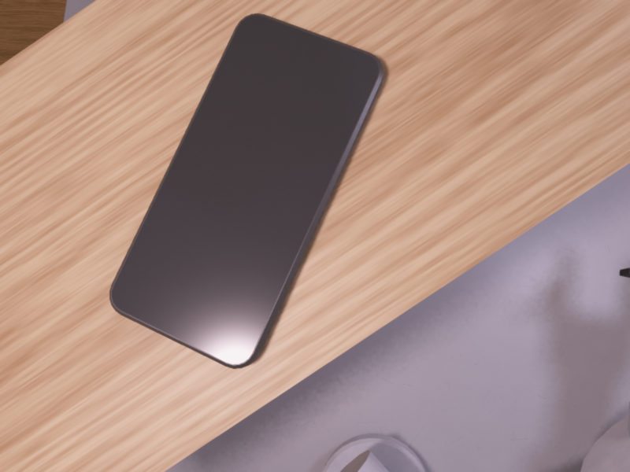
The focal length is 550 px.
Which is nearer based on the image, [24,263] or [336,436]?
[24,263]

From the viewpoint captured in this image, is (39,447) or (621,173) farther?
(621,173)

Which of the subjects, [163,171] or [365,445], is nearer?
[163,171]

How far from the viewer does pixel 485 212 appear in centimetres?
22.7

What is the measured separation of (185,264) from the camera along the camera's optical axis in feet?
0.755

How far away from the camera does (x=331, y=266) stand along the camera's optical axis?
23.1 cm

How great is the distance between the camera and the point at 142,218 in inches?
9.62

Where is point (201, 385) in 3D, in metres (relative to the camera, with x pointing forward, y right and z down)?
(0.230, -0.047, 0.062)

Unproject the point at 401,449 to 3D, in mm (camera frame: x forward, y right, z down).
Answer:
(635, 99, 245)

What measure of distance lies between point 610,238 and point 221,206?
0.596m

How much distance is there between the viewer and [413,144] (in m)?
0.235

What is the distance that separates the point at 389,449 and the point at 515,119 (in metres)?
0.500

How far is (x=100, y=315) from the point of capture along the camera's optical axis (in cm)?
24.0

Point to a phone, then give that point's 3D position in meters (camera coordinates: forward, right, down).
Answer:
(246, 189), at (0.232, -0.029, -0.020)

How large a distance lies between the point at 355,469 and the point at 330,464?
0.398 feet

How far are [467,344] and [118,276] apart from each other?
0.531 m

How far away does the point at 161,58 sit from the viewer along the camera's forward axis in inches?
10.04

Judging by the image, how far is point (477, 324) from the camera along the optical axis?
2.223 feet
